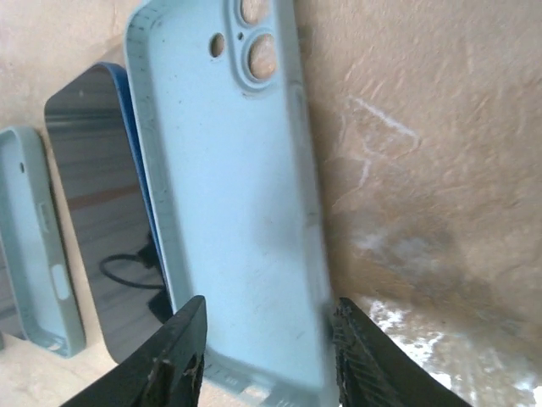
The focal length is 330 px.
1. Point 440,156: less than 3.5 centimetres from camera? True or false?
false
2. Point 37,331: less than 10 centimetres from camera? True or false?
false
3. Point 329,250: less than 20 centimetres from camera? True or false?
true
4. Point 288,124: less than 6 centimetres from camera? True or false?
false
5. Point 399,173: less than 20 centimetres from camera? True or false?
true
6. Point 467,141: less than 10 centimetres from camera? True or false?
true
